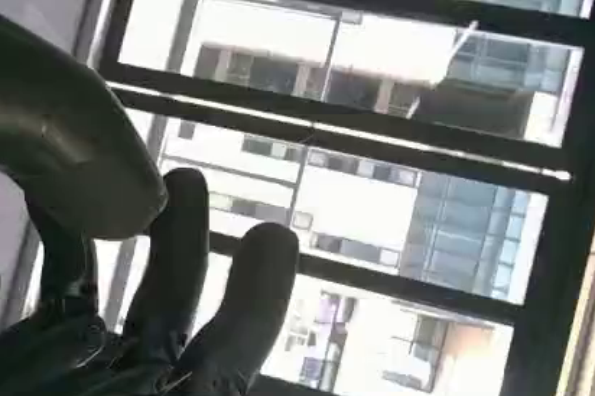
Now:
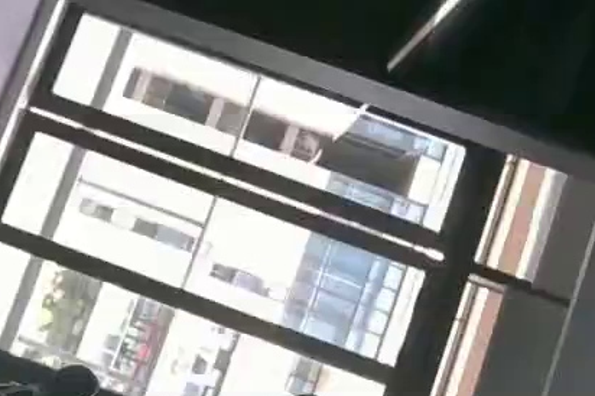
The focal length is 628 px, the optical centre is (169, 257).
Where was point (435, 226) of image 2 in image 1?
[558, 142]
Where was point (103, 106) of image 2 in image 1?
[177, 69]
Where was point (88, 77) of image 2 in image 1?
[155, 41]
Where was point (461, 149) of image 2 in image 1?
[578, 53]
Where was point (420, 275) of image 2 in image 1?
[545, 200]
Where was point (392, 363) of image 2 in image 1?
[521, 302]
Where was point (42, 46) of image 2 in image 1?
[101, 21]
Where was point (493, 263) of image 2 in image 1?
out of view
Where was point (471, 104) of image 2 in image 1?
out of view
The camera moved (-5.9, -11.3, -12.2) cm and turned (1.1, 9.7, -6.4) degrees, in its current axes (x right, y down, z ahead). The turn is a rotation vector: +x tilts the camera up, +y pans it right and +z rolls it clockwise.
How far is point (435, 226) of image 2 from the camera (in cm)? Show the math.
Match in image 1: (558, 142)
Lens distortion: small
Without the rotation = (558, 142) rotated by (-1.1, -9.7, 6.4) degrees = (432, 198)
Shift in y = 198 - 226 = -28 px
Pixels from centre = 198 - 257 = -59 px
Depth = (focal length * move down - pixels from centre * move ahead) / shift = (628 * (-11.3) - (-59) * (-12.2)) / (-28) = (-7096.4 - 719.8) / (-28) = -7816.2 / (-28) = 279.1 cm
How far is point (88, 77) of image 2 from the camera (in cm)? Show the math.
Match in image 1: (155, 41)
Lens distortion: small
Without the rotation = (155, 41) rotated by (-1.1, -9.7, 6.4) degrees = (72, 45)
Shift in y = 45 - 77 = -32 px
Pixels from centre = 45 - 257 = -212 px
Depth = (focal length * move down - pixels from centre * move ahead) / shift = (628 * (-11.3) - (-212) * (-12.2)) / (-32) = (-7096.4 - 2586.4) / (-32) = -9682.8 / (-32) = 302.6 cm
